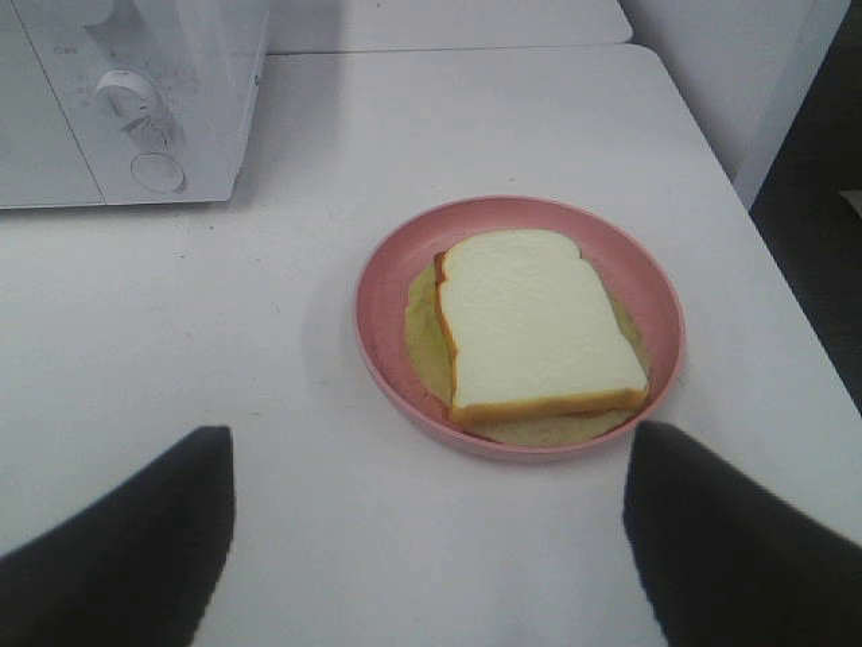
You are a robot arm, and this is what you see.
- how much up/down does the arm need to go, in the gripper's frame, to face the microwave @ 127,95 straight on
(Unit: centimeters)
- Up: 3.9 cm
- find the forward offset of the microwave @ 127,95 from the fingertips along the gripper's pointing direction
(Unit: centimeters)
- 34.5 cm
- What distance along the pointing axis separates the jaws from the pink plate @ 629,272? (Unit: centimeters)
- 33.1 cm
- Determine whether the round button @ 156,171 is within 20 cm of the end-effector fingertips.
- No
